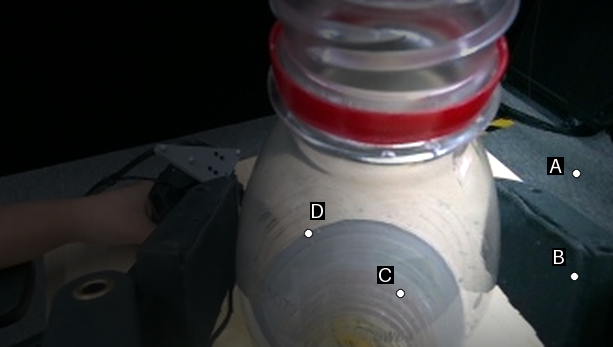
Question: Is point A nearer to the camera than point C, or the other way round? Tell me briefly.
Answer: Should be point C.

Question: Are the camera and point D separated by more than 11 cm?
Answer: no

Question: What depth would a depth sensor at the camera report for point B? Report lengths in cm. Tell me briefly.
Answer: Roughly 6.6 cm from the viewpoint.

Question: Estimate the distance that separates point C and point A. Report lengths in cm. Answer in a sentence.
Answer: They're about 169.0 cm apart.

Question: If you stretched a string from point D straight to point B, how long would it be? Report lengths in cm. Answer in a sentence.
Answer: It comes to 4.6 cm.

